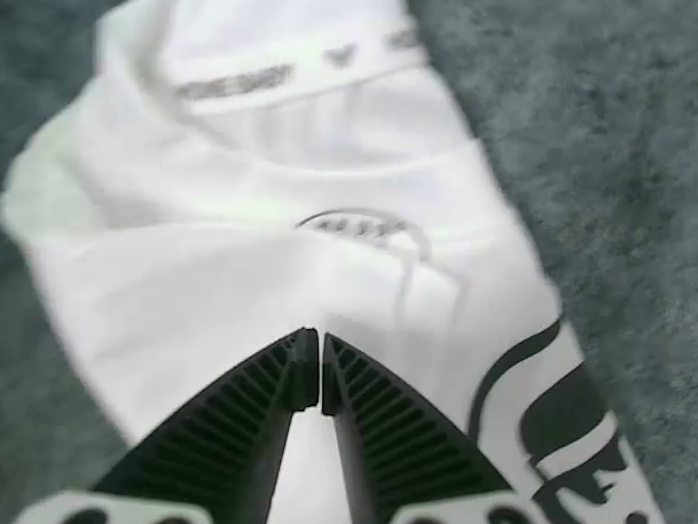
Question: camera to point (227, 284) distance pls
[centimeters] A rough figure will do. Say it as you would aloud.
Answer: thirteen centimetres

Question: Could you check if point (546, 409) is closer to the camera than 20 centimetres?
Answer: yes

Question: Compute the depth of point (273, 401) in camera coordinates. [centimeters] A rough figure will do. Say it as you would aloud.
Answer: ten centimetres

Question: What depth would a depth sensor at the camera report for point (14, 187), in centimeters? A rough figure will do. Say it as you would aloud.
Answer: thirteen centimetres

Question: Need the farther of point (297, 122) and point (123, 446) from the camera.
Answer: point (123, 446)

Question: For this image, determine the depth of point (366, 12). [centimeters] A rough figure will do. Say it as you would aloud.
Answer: twelve centimetres

